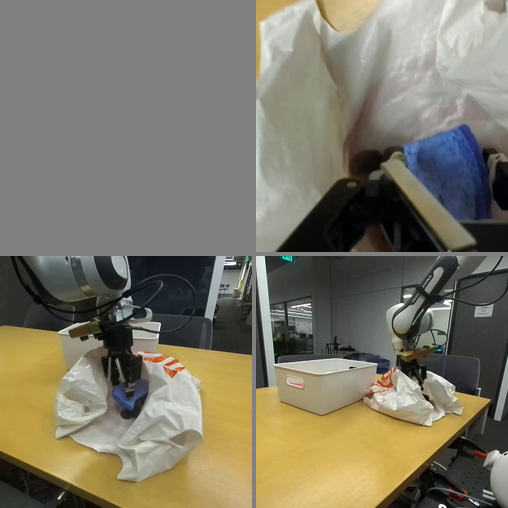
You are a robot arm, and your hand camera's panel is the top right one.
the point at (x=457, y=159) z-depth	15.8cm.
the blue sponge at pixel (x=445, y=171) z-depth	15.9cm.
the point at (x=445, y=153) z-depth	16.1cm.
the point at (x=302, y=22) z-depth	23.8cm.
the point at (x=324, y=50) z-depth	25.1cm.
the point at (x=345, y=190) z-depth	10.9cm.
